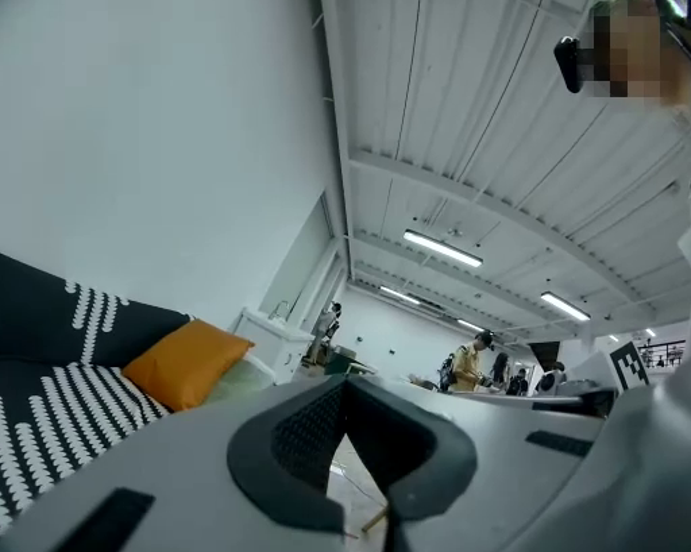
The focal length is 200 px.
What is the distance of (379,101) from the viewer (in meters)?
1.480

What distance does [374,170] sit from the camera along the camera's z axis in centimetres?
205.9

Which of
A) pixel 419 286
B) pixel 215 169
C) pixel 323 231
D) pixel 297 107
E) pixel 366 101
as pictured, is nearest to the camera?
pixel 215 169

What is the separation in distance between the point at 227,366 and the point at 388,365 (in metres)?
4.682

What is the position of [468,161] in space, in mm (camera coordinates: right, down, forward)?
(1186, -1104, 1633)

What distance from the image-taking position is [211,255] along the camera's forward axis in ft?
3.675

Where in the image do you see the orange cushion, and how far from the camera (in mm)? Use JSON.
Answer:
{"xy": [182, 359], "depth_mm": 654}

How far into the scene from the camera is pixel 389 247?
3.769m

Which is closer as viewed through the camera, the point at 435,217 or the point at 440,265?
the point at 435,217

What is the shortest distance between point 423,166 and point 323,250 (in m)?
2.321

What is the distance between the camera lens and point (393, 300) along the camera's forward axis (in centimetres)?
521.7

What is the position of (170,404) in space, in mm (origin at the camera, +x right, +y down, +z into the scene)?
(-624, 460, 516)

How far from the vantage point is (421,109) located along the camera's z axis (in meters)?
1.404

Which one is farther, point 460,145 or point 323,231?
point 323,231

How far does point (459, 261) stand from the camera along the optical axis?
331.7 centimetres

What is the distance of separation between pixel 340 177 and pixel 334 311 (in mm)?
3007

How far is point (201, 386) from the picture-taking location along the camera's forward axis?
2.065ft

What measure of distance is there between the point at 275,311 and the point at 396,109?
232.0cm
